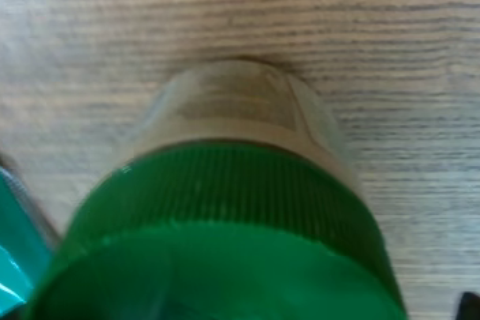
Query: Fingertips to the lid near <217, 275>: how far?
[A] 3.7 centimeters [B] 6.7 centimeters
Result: A
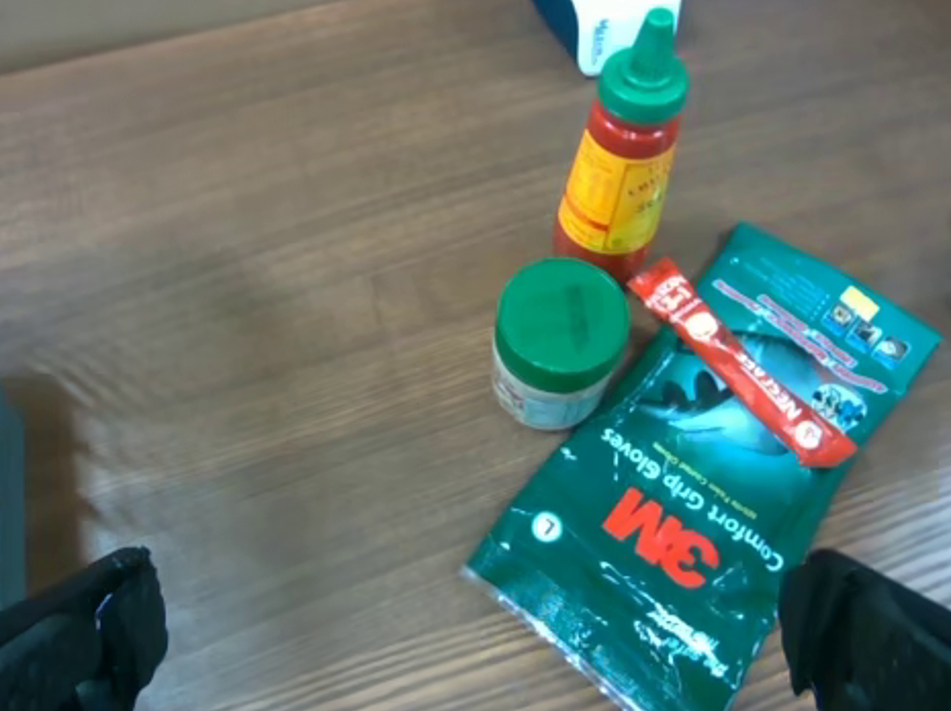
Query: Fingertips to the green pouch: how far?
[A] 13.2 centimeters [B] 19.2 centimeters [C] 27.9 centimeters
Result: C
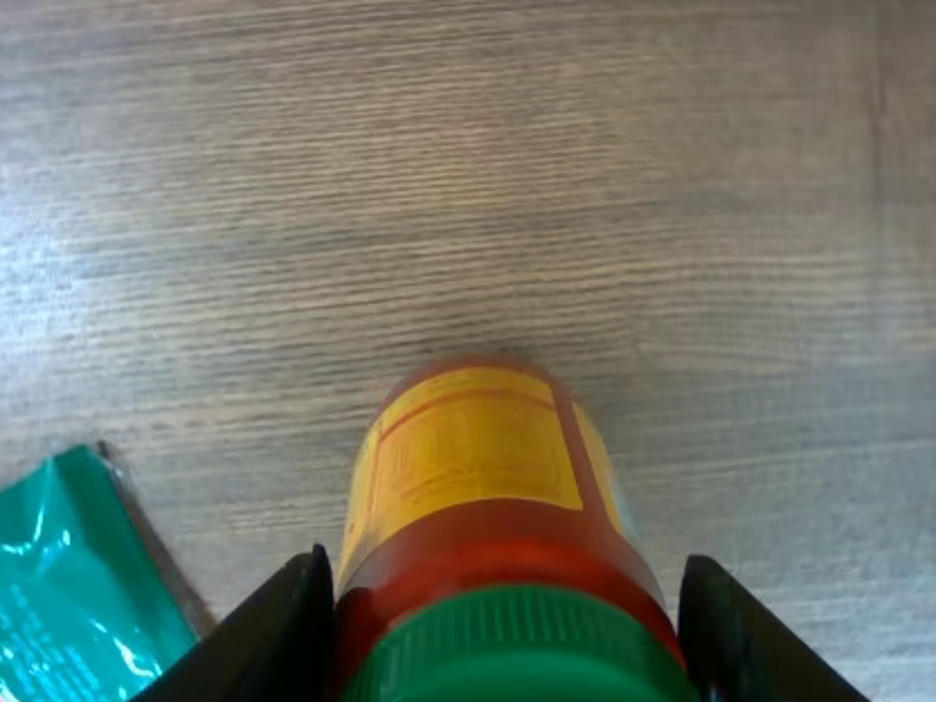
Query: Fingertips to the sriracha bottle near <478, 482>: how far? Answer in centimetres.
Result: 1.5 centimeters.
